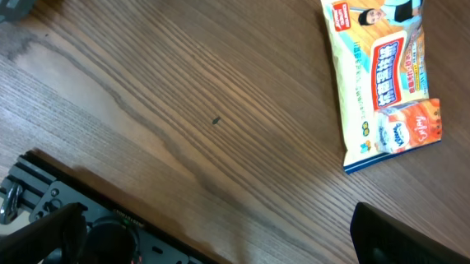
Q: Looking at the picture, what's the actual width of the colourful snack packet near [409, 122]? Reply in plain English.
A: In reality, the colourful snack packet near [409, 122] is 7.5 centimetres wide.
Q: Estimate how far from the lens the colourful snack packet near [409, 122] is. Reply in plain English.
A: The colourful snack packet near [409, 122] is at a depth of 31.5 centimetres.
